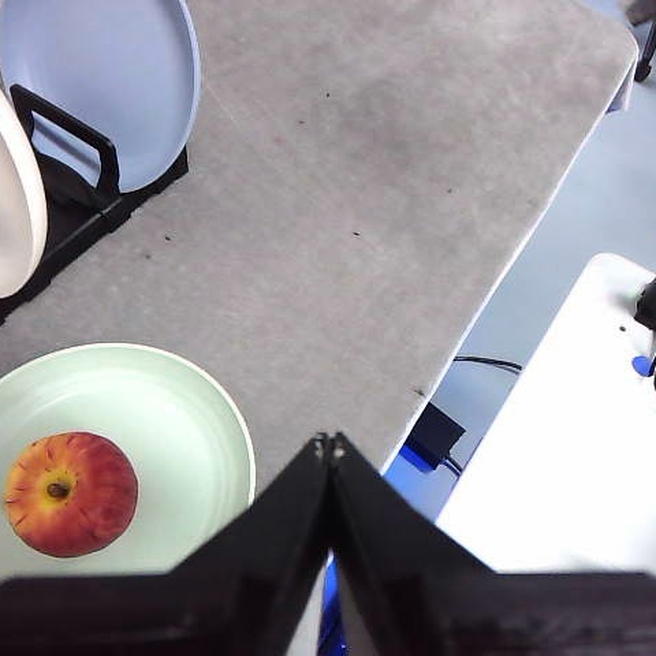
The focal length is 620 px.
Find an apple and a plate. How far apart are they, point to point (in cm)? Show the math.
Apple: at (70, 485), depth ~ 34.1 cm
Plate: at (141, 397), depth ~ 44.7 cm
Difference in the image plane ~ 3.8 cm
Depth difference = 44.7 - 34.1 = 10.6 cm
Distance = sqrt(difference in the image plane**2 + depth difference**2) = sqrt(3.8**2 + 10.6**2) = 11.3 cm
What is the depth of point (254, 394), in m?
0.47
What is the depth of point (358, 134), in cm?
62.8
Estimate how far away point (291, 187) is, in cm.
57.9
